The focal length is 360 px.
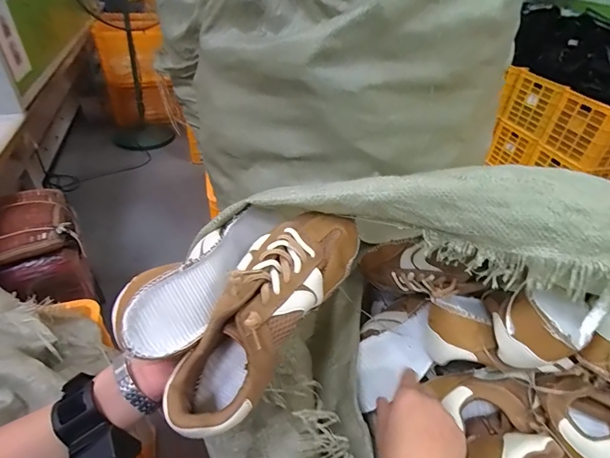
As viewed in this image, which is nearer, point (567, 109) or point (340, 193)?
point (340, 193)

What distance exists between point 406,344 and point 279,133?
34.6 centimetres

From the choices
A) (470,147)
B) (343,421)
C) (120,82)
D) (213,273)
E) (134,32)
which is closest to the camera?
(213,273)

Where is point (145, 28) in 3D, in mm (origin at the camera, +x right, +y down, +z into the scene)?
(-976, -1229, 2217)

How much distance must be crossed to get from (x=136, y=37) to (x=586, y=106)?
2808 mm

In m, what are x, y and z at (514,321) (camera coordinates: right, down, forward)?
(0.206, 0.091, 0.355)

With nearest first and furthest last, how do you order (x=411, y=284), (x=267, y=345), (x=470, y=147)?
(x=267, y=345) → (x=411, y=284) → (x=470, y=147)

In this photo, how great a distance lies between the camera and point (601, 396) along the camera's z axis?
1.199 feet

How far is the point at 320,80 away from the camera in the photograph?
475mm

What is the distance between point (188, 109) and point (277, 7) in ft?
2.586

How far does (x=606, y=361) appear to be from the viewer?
343 mm

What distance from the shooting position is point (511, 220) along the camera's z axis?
30.1 cm

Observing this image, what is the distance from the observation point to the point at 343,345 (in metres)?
0.433

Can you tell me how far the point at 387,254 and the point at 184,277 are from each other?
271 millimetres

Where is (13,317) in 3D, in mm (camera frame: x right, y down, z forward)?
(-525, 160, 652)

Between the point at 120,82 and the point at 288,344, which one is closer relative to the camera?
the point at 288,344

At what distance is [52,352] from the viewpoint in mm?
611

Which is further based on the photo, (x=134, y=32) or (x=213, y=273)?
(x=134, y=32)

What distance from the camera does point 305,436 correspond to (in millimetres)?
320

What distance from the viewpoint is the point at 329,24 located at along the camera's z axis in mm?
448

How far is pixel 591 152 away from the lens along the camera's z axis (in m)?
2.228

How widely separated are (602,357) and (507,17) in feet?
1.510

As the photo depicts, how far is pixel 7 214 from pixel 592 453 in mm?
1463
